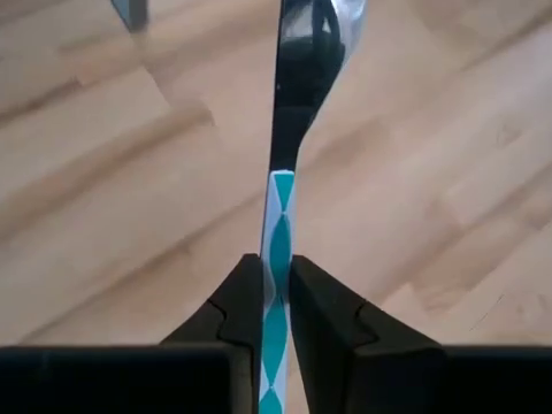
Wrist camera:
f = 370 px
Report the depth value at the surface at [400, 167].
36.6 centimetres
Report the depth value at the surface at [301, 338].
8.7 centimetres
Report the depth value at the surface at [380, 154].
36.0 centimetres
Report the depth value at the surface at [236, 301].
7.4 centimetres
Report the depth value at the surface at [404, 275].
35.5 centimetres
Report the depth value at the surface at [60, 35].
27.2 centimetres
